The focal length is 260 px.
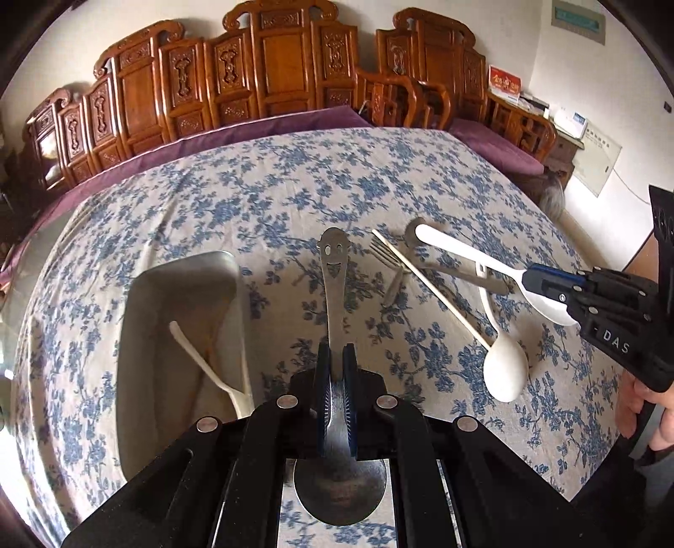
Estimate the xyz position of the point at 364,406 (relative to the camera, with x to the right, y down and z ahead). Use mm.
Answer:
(9, 39, 78)

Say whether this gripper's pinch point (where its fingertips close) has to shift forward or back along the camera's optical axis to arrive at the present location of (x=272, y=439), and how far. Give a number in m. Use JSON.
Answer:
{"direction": "back", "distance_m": 0.069}

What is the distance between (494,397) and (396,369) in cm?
9.9

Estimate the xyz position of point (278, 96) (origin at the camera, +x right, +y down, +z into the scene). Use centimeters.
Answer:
(-26.3, -85.6, 91.6)

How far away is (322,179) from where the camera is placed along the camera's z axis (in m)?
0.398

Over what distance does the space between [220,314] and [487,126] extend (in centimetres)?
166.6

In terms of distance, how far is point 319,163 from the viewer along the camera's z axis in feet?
1.421

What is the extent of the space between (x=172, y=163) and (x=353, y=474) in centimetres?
65.9

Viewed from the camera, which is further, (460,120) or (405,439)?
(460,120)

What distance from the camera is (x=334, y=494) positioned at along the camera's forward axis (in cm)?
8.9

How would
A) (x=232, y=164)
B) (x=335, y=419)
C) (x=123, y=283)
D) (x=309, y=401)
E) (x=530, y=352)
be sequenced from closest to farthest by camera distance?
1. (x=309, y=401)
2. (x=335, y=419)
3. (x=530, y=352)
4. (x=123, y=283)
5. (x=232, y=164)

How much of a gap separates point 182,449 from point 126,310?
0.200 m

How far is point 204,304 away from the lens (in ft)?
0.814

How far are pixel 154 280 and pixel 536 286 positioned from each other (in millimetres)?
343

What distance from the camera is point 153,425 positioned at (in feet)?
0.546

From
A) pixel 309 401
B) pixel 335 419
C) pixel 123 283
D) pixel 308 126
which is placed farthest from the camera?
pixel 308 126

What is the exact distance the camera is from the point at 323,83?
916 mm

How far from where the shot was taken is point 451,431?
0.065 m

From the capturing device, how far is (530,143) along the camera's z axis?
2.912 feet

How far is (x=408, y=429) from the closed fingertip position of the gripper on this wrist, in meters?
0.068

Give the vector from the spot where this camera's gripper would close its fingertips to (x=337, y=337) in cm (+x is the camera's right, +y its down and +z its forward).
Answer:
(0.1, -1.0, -0.7)

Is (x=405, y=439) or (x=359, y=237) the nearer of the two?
(x=405, y=439)

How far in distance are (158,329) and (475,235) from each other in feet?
1.379

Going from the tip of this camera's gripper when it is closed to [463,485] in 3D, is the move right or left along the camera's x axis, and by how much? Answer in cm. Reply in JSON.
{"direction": "right", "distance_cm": 3.3}

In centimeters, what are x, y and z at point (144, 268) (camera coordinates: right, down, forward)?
(-26.1, -2.5, 28.0)

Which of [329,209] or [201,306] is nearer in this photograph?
[201,306]

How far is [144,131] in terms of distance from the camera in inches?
31.59
